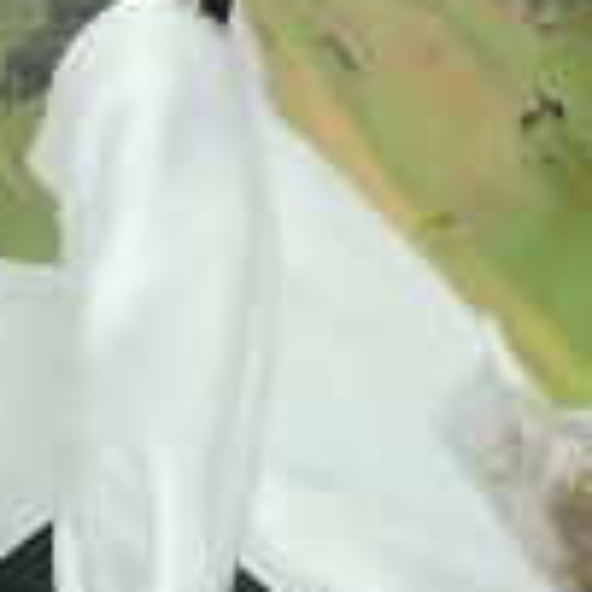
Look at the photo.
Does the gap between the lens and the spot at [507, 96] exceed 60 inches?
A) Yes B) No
B

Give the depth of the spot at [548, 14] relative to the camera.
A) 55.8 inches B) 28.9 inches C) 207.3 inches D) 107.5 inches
B

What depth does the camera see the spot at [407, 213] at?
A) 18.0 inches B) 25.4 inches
B

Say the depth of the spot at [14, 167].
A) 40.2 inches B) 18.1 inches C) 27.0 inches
C

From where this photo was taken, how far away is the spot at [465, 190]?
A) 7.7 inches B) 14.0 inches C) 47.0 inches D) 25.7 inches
D

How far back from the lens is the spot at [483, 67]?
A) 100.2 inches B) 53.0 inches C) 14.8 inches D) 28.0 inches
D

